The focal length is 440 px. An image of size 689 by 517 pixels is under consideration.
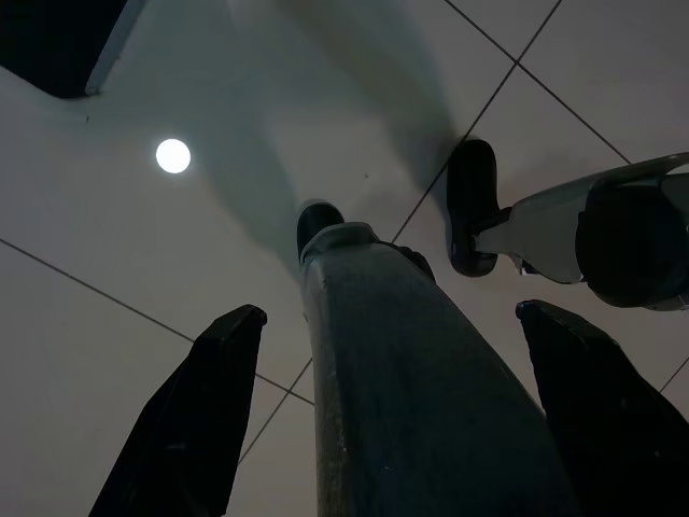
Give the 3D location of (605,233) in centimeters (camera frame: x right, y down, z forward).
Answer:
(17.9, -1.6, 30.3)

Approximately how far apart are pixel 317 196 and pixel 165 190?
0.636 ft

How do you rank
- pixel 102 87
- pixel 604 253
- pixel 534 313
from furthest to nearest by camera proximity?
pixel 102 87, pixel 604 253, pixel 534 313

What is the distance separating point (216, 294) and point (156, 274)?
82mm

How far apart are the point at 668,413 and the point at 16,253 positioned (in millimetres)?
671

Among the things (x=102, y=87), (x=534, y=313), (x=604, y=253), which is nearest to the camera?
(x=534, y=313)

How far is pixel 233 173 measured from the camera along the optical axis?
0.564 metres

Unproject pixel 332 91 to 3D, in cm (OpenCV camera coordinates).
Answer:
(-2.0, -21.2, 55.9)

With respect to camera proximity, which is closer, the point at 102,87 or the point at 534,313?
the point at 534,313

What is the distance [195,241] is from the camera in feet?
1.885

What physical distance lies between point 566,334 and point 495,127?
0.574m

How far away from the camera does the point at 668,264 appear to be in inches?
10.12

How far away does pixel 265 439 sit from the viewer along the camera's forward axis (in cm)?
63.9

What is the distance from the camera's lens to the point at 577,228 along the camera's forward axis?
0.337 m

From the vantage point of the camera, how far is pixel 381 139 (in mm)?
585

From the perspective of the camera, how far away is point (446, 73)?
22.97 inches

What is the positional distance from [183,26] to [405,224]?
0.372 metres

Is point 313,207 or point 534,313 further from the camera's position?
point 313,207

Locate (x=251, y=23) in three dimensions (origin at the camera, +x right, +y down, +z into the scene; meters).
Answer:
(-0.119, -0.287, 0.537)

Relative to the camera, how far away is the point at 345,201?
0.594 metres

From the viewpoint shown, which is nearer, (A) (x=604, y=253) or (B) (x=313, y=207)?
(A) (x=604, y=253)

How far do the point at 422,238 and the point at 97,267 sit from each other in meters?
0.436

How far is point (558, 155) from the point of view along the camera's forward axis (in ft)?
2.056
